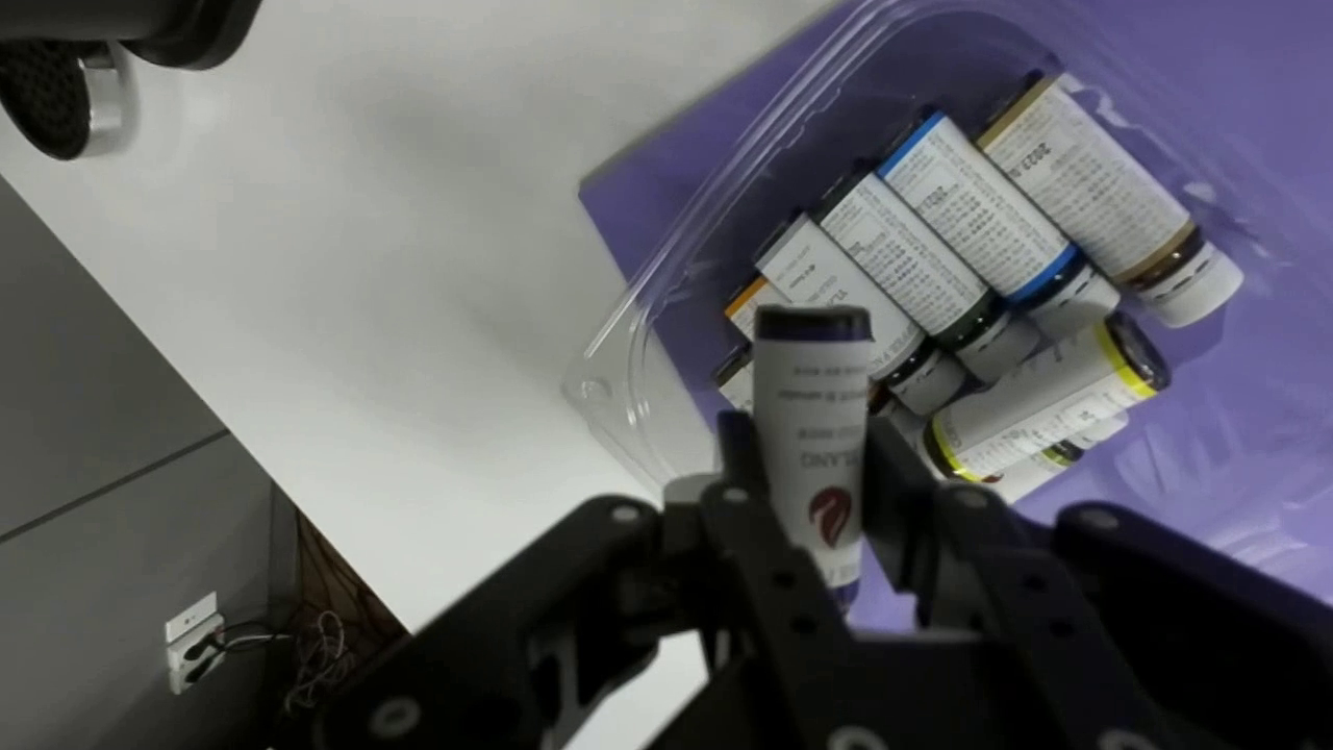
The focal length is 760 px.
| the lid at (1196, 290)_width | 1.5 centimeters |
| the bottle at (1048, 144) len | 7.5 centimeters |
